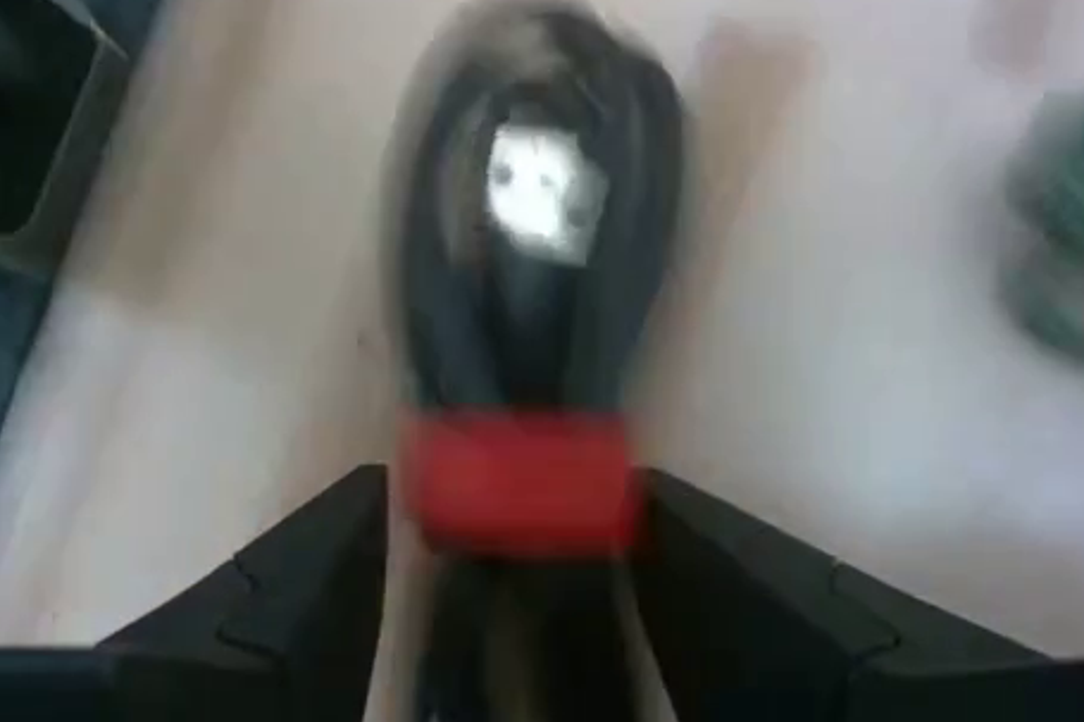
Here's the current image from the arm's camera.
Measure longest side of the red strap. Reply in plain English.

The longest visible dimension of the red strap is 1.1 in.

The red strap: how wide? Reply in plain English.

The red strap measures 0.7 in across.

